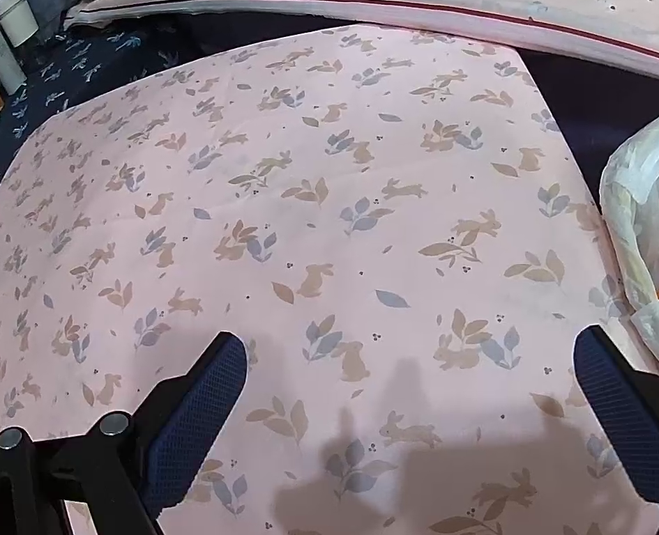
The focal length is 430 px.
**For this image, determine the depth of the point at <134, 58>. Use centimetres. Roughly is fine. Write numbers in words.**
Sixty-five centimetres.

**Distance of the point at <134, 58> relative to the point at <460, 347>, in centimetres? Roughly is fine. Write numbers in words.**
Seventy-three centimetres.

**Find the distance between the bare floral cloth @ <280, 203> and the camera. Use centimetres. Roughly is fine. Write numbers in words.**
Thirty centimetres.

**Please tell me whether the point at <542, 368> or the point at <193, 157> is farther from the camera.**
The point at <193, 157>.

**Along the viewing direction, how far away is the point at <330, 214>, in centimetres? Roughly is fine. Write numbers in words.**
Twenty-eight centimetres.

